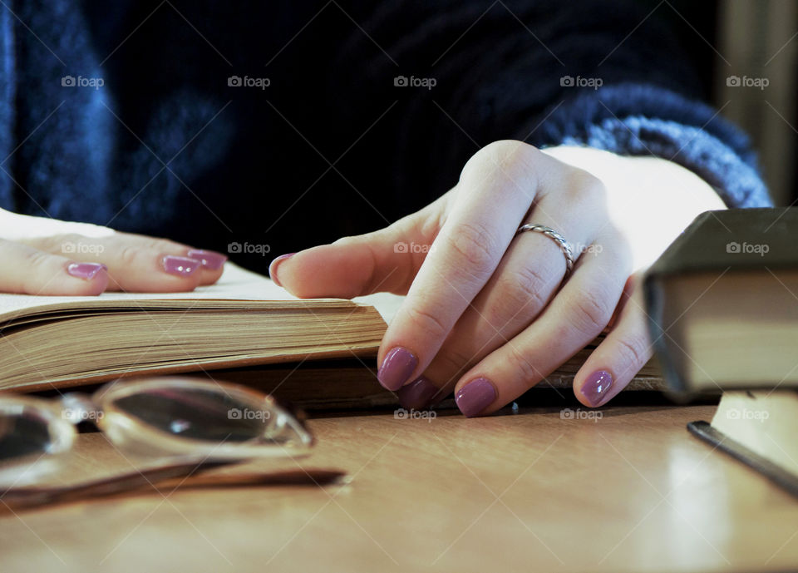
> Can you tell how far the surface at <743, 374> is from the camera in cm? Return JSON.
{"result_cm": 23.3}
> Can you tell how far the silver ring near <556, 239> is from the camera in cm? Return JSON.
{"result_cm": 29.3}
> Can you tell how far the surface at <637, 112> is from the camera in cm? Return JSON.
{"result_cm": 38.7}
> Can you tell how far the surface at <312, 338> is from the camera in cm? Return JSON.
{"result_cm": 26.2}
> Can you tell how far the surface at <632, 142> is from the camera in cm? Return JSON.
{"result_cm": 38.0}
